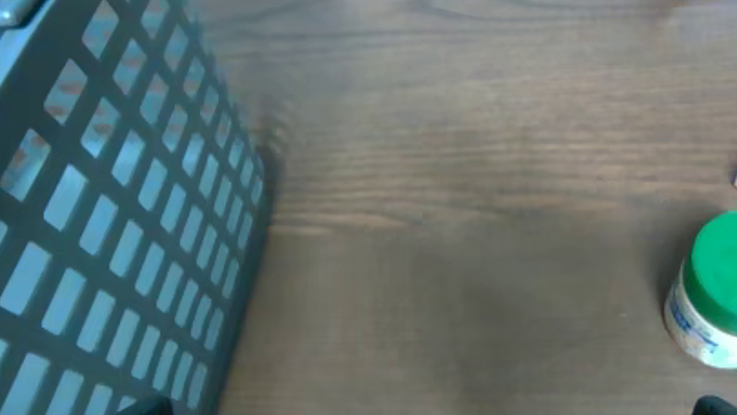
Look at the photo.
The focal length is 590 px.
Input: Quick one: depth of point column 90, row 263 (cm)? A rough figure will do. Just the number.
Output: 27
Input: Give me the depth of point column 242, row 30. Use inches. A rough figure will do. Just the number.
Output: 24
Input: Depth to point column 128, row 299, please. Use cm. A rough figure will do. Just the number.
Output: 30
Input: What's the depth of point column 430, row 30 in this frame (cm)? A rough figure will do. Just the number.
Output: 55
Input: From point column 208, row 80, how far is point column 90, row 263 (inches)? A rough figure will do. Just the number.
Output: 5
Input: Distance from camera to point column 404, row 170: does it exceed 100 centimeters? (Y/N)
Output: N
